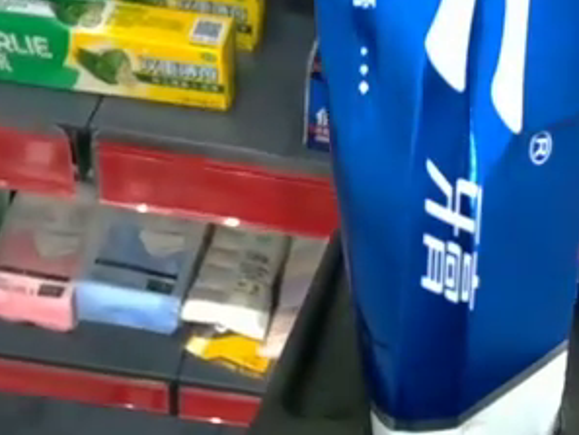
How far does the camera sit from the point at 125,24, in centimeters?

About 39.3 cm.

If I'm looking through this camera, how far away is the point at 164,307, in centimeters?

Estimated at 75.3 cm.

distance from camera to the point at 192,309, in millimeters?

Approximately 751 mm.

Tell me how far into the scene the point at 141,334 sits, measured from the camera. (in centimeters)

76.9 cm or so.

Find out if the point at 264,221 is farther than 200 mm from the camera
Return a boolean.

true

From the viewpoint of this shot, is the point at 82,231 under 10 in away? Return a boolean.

false

